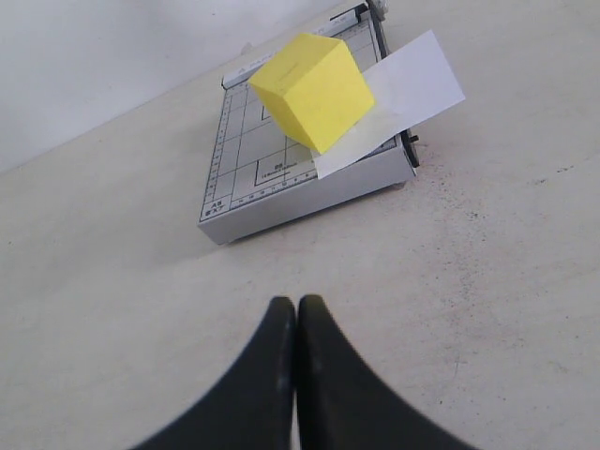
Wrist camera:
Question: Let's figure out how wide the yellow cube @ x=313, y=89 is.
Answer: That'd be about 7.9cm.

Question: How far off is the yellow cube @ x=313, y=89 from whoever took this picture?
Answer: I'd say 33.1cm.

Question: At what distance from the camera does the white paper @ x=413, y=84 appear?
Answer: Maybe 35.0cm.

